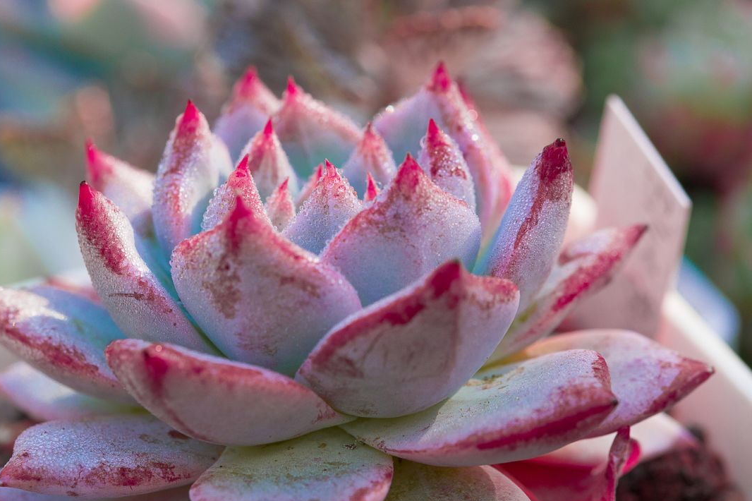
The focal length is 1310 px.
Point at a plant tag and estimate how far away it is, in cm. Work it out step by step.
Location: (630, 204)
Endpoints: (618, 97), (637, 331)
Apparent size = sqrt((637 - 618)**2 + (331 - 97)**2) = 235 px
Physical size ~ 3.4 cm
Depth = focal length * physical size / apparent size = 1310 * 3.4 / 235 = 19.0 cm
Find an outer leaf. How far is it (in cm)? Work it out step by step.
Location: (503, 414)
Endpoints: (355, 437), (607, 386)
Apparent size = sqrt((607 - 355)**2 + (437 - 386)**2) = 257 px
Physical size ~ 2.6 cm
Depth = focal length * physical size / apparent size = 1310 * 2.6 / 257 = 13.3 cm
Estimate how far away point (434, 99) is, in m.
0.16
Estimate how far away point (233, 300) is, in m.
0.13
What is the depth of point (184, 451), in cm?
14.3
